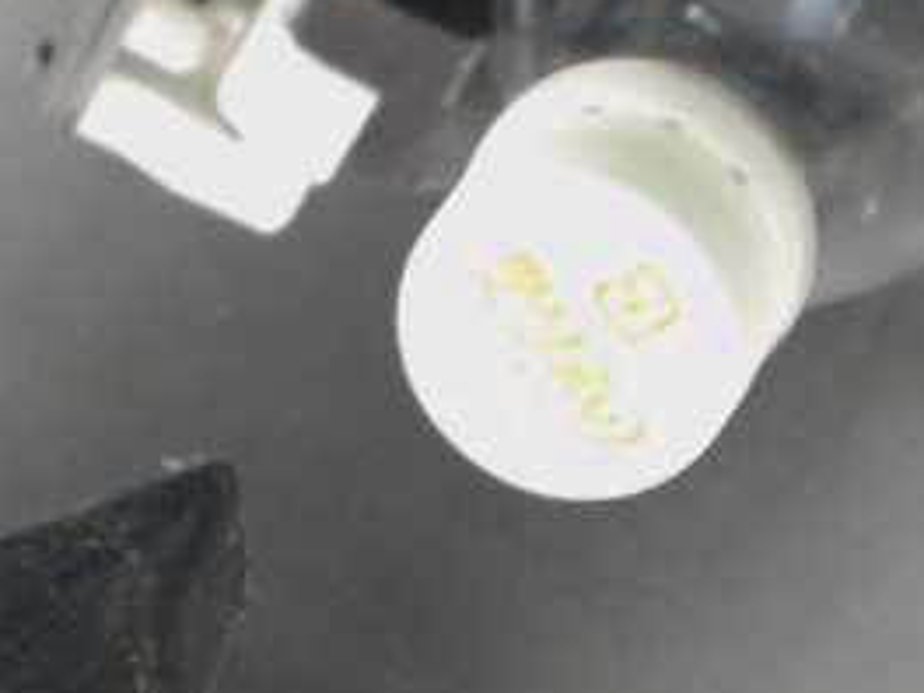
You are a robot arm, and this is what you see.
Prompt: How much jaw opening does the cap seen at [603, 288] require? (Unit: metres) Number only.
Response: 0.031

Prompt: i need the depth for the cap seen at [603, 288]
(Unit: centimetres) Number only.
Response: 19.4

